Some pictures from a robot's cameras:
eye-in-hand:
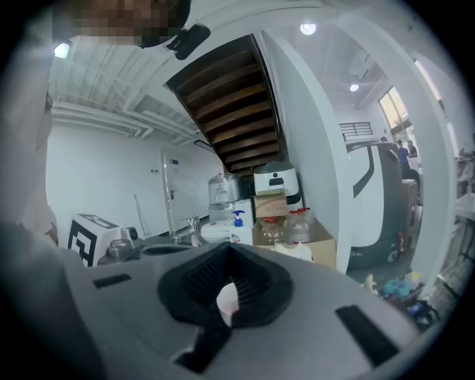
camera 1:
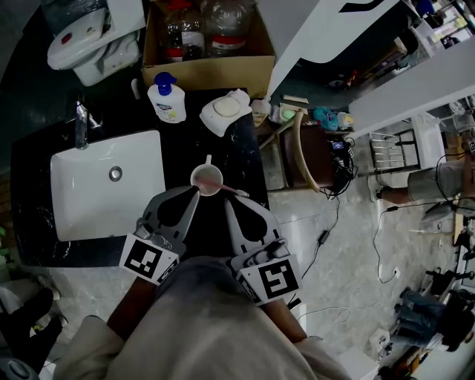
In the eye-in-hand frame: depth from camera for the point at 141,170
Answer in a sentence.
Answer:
The point at 141,170 has a depth from the camera of 183 cm.
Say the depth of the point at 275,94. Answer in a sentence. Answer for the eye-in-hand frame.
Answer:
The distance from the camera to the point at 275,94 is 143 cm.
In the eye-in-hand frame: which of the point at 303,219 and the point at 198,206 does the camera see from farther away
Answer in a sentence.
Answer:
Between the point at 303,219 and the point at 198,206, the one lying at greater depth is the point at 198,206.
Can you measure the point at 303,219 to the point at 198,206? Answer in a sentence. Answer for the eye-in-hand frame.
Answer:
The real-world distance between the point at 303,219 and the point at 198,206 is approximately 288 cm.
